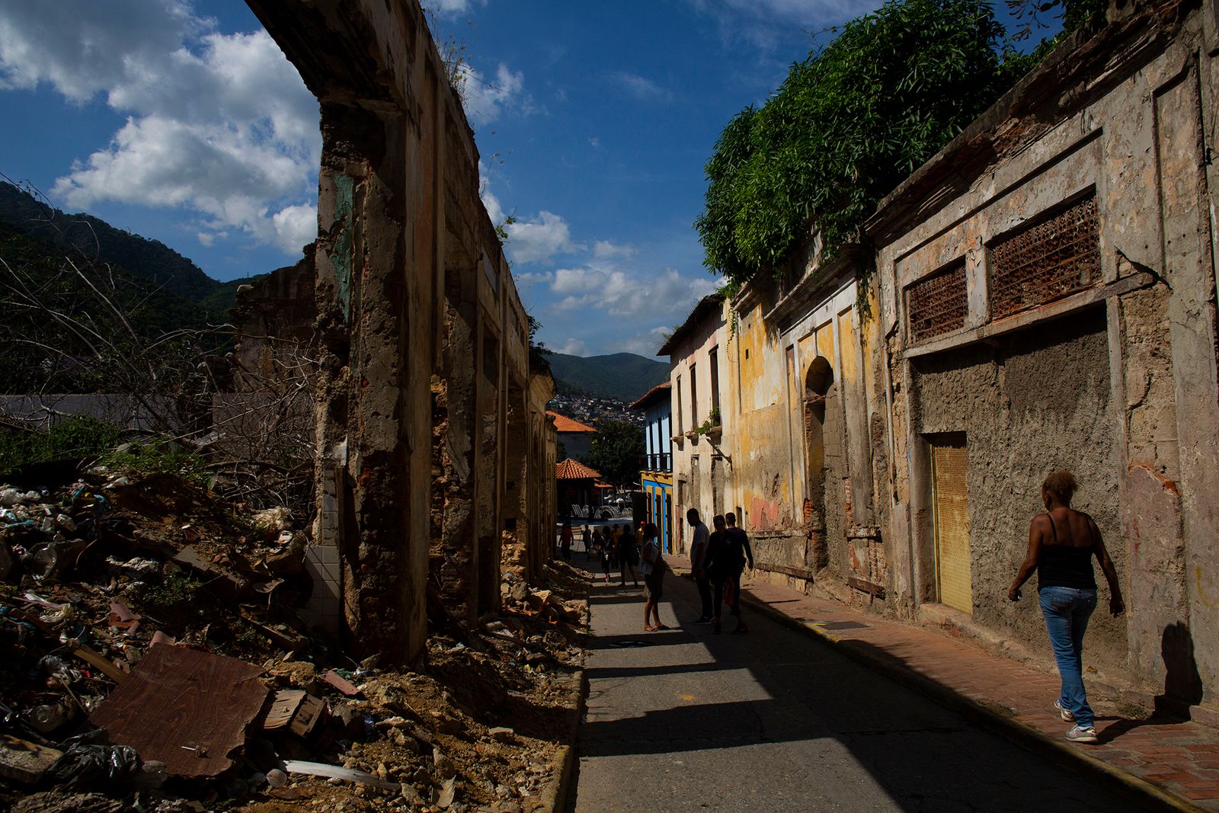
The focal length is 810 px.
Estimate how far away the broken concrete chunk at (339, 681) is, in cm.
424.6
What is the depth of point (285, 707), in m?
3.522
